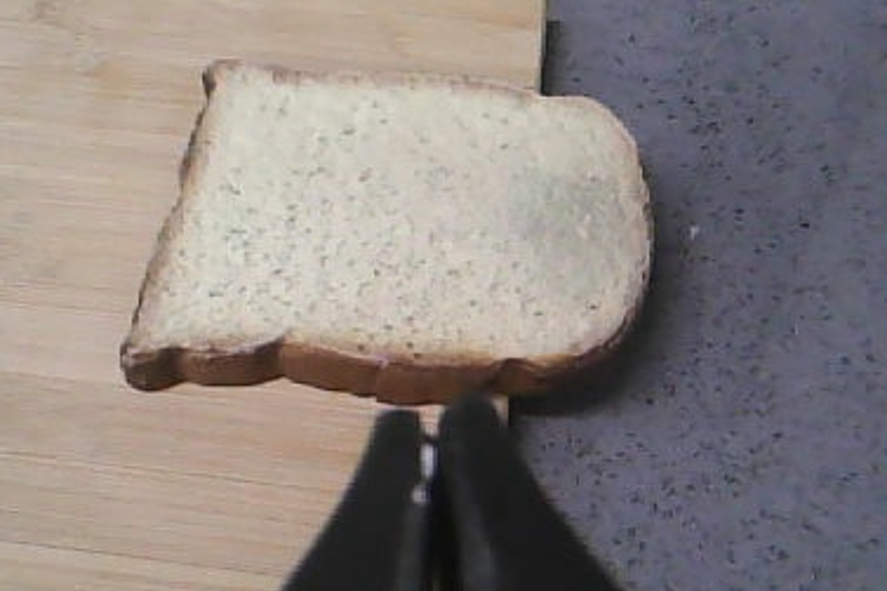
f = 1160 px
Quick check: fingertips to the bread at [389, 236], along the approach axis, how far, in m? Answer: 0.201 meters.
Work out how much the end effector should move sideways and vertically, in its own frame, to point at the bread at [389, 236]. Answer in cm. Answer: Left: 1.5 centimeters / down: 6.0 centimeters.
